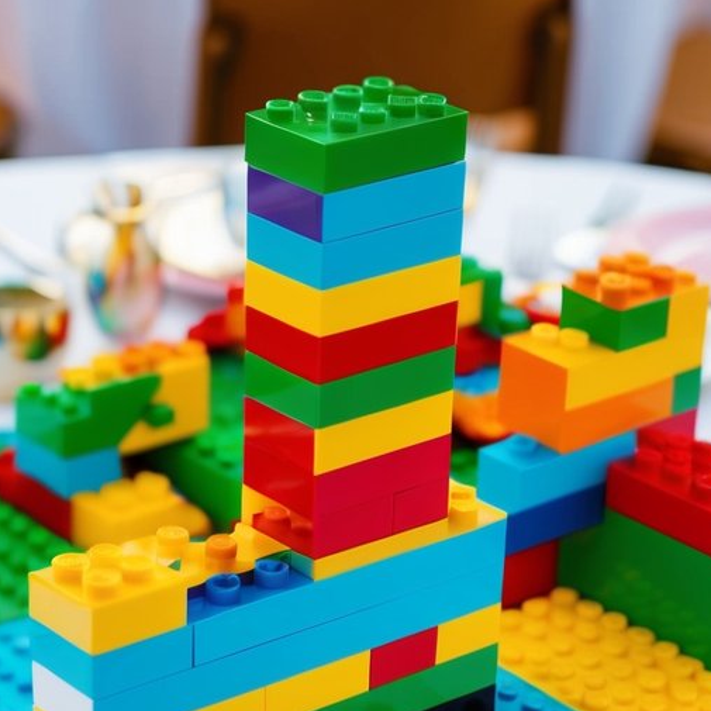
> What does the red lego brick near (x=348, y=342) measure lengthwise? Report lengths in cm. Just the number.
6.3
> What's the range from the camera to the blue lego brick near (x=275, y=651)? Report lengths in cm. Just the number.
94.6
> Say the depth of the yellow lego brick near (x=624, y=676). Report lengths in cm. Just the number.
104.0
